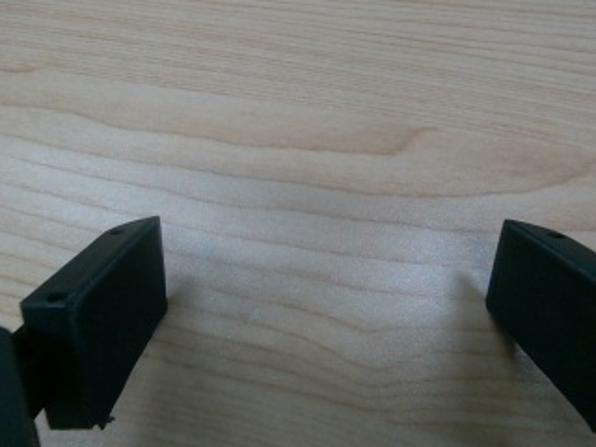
The spot at [254, 336] vs the spot at [107, 116], which is nearer the lens? Answer in JSON.
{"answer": "spot at [254, 336]"}
Measure how far the spot at [351, 259] and the spot at [434, 356] are from each other. I need it in centimeters. A rough figure will do. Answer in JSON.
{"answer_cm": 4}
Could you estimate how far the spot at [351, 259] is from the camera? I need it in centimeters. A rough figure will do. Answer in JSON.
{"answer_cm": 13}
how far is it the spot at [427, 121] to the spot at [19, 213]
I need it in centimeters. A rough figure will do. Answer in JSON.
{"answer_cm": 15}
